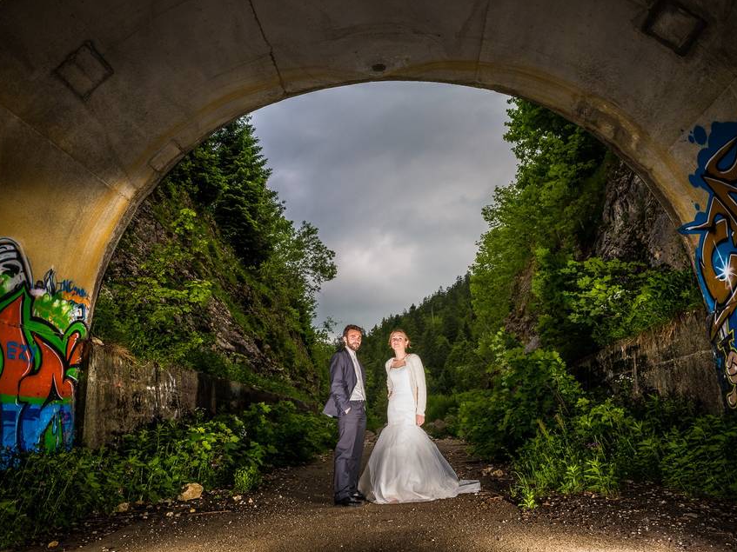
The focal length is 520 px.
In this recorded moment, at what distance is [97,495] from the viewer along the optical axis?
5.73 metres

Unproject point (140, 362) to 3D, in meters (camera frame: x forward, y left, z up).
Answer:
(8.06, 3.45, -1.31)

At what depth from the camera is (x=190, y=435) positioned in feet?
25.2

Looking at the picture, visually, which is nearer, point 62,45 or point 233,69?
point 62,45

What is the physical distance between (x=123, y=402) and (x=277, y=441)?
3.87 m

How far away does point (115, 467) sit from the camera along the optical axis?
6480 millimetres

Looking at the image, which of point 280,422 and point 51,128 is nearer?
point 51,128

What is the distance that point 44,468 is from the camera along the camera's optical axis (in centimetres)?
555

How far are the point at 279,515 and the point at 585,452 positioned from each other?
12.9 ft

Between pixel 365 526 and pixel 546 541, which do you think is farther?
pixel 365 526

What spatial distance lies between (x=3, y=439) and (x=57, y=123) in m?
3.45

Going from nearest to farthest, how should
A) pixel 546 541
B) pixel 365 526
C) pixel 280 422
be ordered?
1. pixel 546 541
2. pixel 365 526
3. pixel 280 422

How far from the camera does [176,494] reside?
6.63m

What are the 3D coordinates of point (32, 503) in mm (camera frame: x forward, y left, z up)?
(5132, 3220, -2188)

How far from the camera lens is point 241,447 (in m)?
8.77

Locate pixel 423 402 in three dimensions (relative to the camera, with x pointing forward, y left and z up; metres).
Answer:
(6.94, -0.73, -1.68)

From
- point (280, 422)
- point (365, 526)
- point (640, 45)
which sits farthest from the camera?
point (280, 422)

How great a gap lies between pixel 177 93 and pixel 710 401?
7.71 meters

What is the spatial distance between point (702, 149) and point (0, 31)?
750cm

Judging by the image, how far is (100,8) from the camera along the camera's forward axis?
541cm

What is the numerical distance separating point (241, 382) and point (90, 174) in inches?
290

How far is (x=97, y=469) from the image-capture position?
6312 millimetres

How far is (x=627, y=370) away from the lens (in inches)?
333
